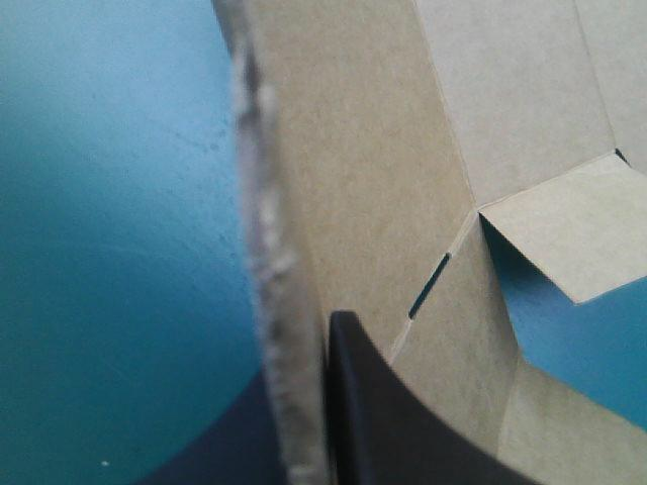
<question>What's the z-distance of the surface at (205,116) from the camera, in millimeters? Number only.</question>
<answer>365</answer>
<question>Between the surface at (363,403) and the surface at (18,366), which is nearer the lens?</question>
<answer>surface at (363,403)</answer>
<question>Along the viewing direction, how far away is the surface at (107,37), in millimeters? Number only.</question>
<answer>377</answer>
<question>What depth does the camera see the surface at (42,262) at, in millimeters? Number only.</question>
<answer>359</answer>
<question>What is the Euclidean distance between the surface at (363,403) and the surface at (18,366), in millimeters? Number only.</question>
<answer>356</answer>
<question>How far does the surface at (178,52) lie from the point of view of this shot, in millimeters? Number only.</question>
<answer>372</answer>
<question>Distance of the surface at (36,221) from the lens, in millimeters? Number only.</question>
<answer>363</answer>
